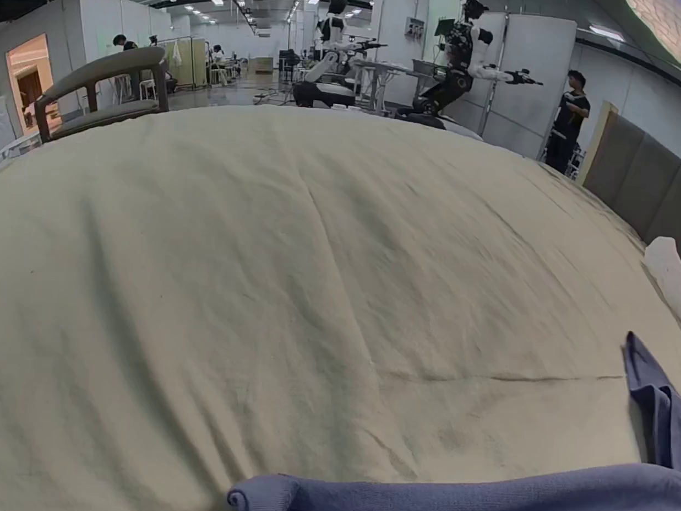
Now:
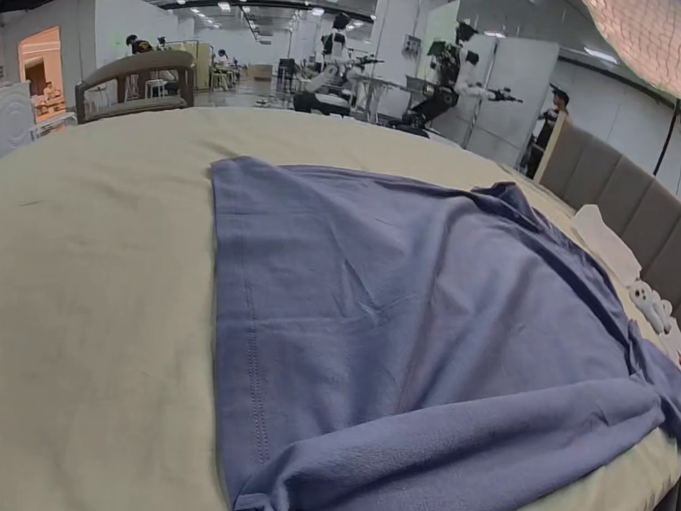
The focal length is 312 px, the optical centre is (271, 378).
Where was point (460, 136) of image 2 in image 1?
[475, 124]
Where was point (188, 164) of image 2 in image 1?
[20, 288]
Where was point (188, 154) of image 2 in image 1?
[42, 246]
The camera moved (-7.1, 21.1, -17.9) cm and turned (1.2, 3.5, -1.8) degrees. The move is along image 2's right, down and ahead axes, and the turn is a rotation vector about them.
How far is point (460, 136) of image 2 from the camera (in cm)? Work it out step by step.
Same point in image 1: (475, 124)
Lens distortion: too large to triangulate
Depth ≈ 243.9 cm
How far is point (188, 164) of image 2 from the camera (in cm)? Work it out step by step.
Same point in image 1: (20, 288)
Lens distortion: too large to triangulate
Depth ≈ 33.1 cm
